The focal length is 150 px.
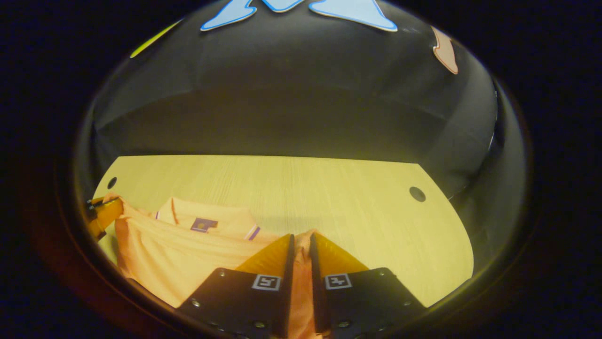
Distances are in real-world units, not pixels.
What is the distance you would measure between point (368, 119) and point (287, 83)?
0.187m

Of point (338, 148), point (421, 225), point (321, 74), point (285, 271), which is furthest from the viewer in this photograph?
point (338, 148)

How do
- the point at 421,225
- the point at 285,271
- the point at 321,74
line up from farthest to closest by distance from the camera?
the point at 421,225 > the point at 321,74 > the point at 285,271

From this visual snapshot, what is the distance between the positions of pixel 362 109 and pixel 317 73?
0.408 feet

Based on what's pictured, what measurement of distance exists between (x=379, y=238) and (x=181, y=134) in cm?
45.9

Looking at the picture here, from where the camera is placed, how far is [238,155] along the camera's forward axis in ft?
1.076

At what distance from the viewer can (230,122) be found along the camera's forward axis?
25.4 centimetres

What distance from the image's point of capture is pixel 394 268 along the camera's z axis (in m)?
0.156

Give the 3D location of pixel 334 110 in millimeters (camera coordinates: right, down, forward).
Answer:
(64, -137, 263)

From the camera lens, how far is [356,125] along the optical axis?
0.295 metres

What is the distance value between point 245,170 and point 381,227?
0.291m

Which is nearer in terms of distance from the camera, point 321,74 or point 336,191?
point 321,74

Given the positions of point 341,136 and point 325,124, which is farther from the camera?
point 341,136

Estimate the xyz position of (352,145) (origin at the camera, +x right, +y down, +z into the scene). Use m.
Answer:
(0.122, -0.076, 0.337)

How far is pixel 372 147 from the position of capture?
349 mm

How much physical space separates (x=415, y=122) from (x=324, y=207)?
337 mm

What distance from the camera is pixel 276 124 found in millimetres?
273

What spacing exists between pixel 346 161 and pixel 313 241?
10.99 inches

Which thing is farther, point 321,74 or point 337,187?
point 337,187

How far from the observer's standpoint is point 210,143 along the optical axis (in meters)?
0.283

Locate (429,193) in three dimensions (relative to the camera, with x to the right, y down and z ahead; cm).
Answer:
(35.7, 6.4, 30.3)

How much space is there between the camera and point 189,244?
0.144 m

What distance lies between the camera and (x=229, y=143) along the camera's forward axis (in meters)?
0.292
